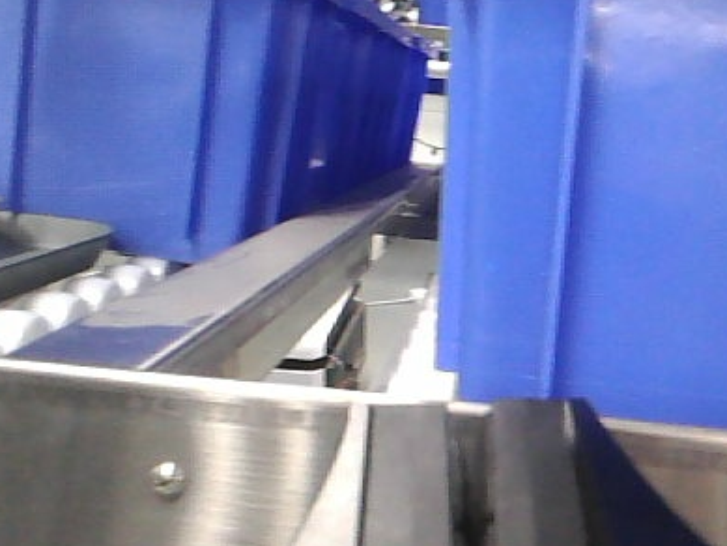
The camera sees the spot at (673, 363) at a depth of 0.248 m.
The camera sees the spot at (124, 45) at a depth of 0.518 m.
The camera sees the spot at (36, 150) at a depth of 0.538 m.
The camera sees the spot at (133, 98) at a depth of 0.524 m.
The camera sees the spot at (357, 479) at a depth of 0.100 m.
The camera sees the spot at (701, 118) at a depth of 0.238 m.
